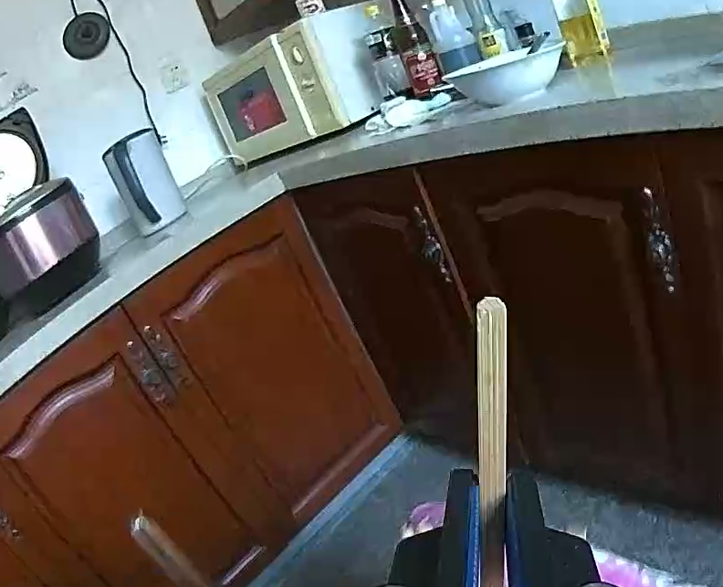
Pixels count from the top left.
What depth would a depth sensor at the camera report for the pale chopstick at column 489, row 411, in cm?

10.4 cm

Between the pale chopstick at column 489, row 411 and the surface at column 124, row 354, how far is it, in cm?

100.2 cm

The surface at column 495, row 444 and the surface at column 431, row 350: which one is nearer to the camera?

the surface at column 495, row 444

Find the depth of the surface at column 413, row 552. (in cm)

9.3 cm

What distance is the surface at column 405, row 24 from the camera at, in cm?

107.9 cm

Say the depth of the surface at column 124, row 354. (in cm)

98.5 cm

